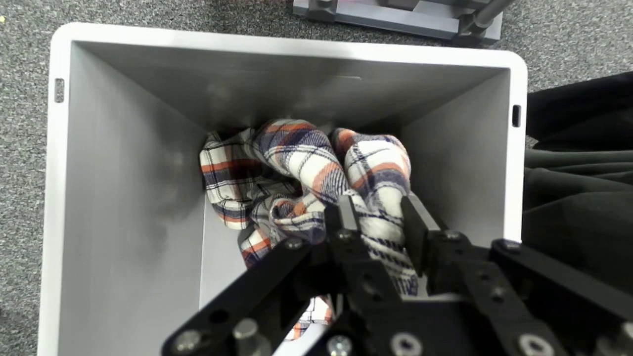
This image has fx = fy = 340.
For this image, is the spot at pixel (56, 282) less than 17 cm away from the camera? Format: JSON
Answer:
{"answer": false}
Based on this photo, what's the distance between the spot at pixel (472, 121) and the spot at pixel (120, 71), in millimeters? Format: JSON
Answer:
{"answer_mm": 356}
